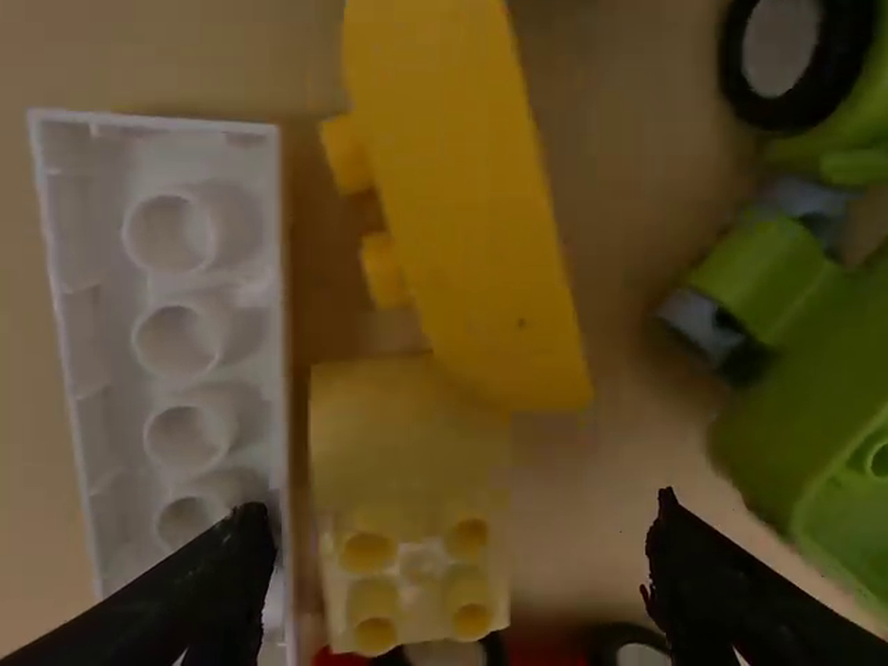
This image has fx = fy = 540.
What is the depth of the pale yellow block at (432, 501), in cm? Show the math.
Physical size ≈ 3.1 cm
Opposite edges: (317, 512), (506, 495)
Size in the image = √((506 - 317)² + (512 - 495)²) = 190 px
Distance = focal length × physical size / size in the image = 540 × 3.1 / 190 = 8.8 cm
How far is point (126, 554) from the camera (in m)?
0.102
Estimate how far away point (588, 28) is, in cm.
9.6
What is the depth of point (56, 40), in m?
0.084
